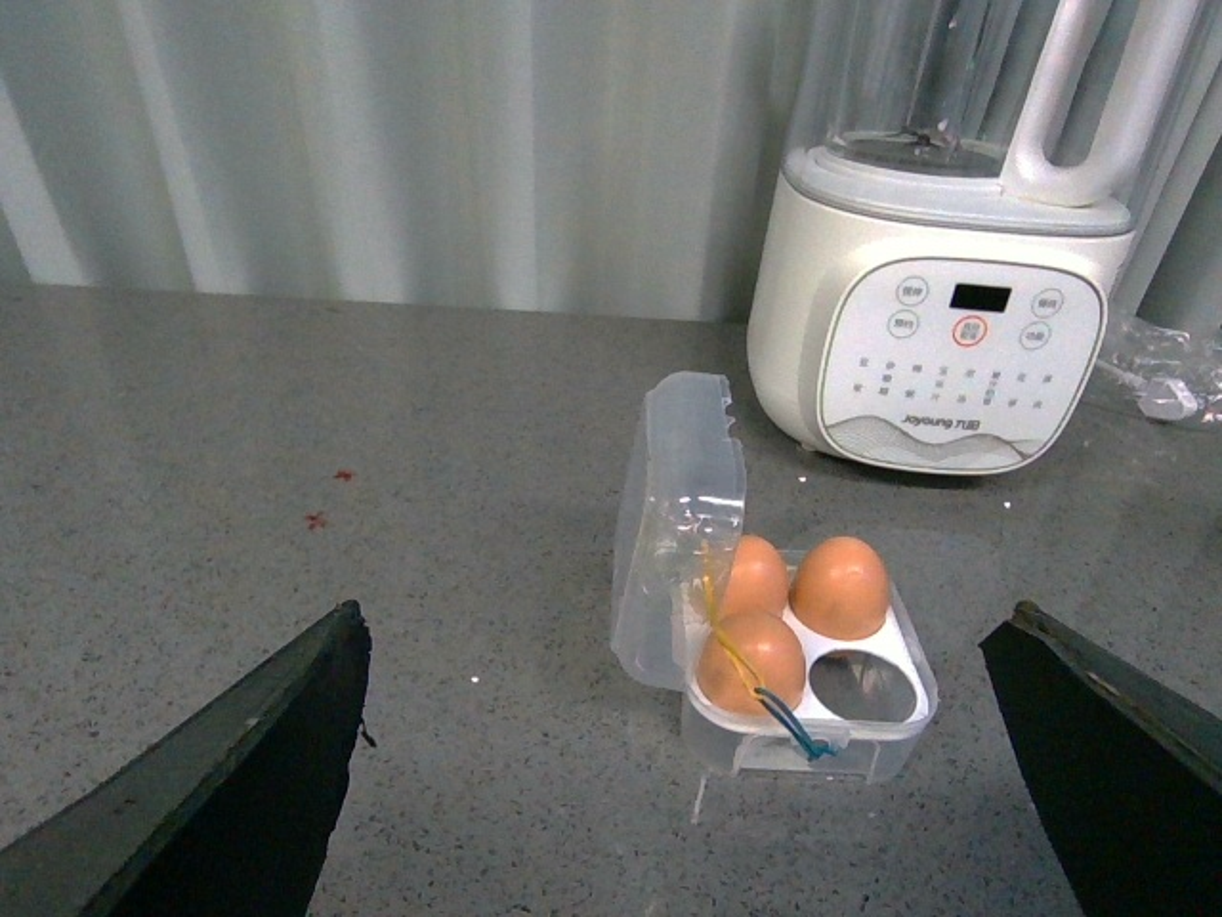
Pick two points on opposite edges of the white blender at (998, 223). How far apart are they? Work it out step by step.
Physical size ~ 19.9 cm
Endpoints: (782, 173), (1126, 253)
Size in the image = sqrt((1126 - 782)**2 + (253 - 173)**2) = 353 px
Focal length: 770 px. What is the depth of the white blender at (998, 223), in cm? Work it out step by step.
Depth = focal length * physical size / size in the image = 770 * 19.9 / 353 = 43.4 cm
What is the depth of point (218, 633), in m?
0.350
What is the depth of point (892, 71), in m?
0.490
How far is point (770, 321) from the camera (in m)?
0.492
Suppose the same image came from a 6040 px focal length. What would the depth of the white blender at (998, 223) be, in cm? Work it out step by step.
Depth = focal length * physical size / size in the image = 6040 * 19.9 / 353 = 340.5 cm
